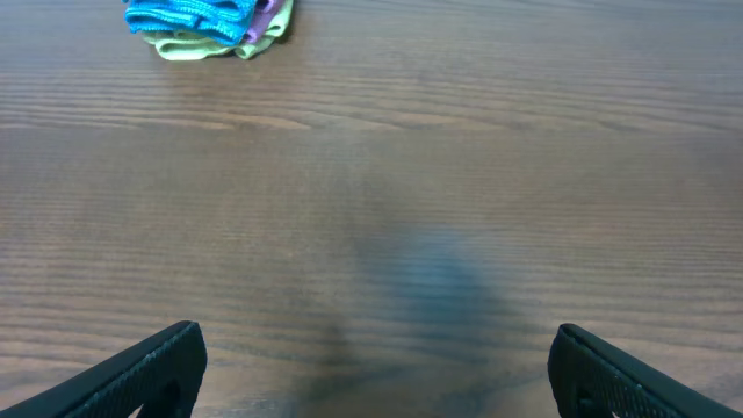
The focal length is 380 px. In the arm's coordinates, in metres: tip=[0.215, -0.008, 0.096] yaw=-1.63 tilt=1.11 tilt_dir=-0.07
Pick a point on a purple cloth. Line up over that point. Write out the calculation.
Purple cloth: pixel (264, 19)
Going straight down, the gripper lands at: (365, 417)
Gap right in the image ≈ -0.104 m
Gap up in the image ≈ 0.327 m
Image right, in the arm's axes = (cos(yaw), sin(yaw)) = (cos(-1.63), sin(-1.63)) = (-0.059, -0.998)
Image up, in the arm's axes = (-sin(yaw), cos(yaw)) = (0.998, -0.059)
Move = gap right × image right + gap up × image up = -0.104 × (-0.059, -0.998) + 0.327 × (0.998, -0.059) = (0.332, 0.084) m
Goal = tip + move = (0.215, -0.008) + (0.332, 0.084) = (0.547, 0.076) m
Length of the move = √(0.332² + 0.084²) = 0.342 m
Lined up before the move (within 0.02 m)? 0.342 ≥ 0.02, so no
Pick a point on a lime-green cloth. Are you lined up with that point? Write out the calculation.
Lime-green cloth: pixel (181, 45)
Going straight down, the gripper lands at: (365, 417)
Gap right in the image ≈ -0.176 m
Gap up in the image ≈ 0.296 m
Image right, in the arm's axes = (cos(yaw), sin(yaw)) = (cos(-1.63), sin(-1.63)) = (-0.059, -0.998)
Image up, in the arm's axes = (-sin(yaw), cos(yaw)) = (0.998, -0.059)
Move = gap right × image right + gap up × image up = -0.176 × (-0.059, -0.998) + 0.296 × (0.998, -0.059) = (0.306, 0.158) m
Goal = tip + move = (0.215, -0.008) + (0.306, 0.158) = (0.521, 0.150) m
Length of the move = √(0.306² + 0.158²) = 0.344 m
Lined up (within 0.02 m)? 0.344 ≥ 0.02, so no
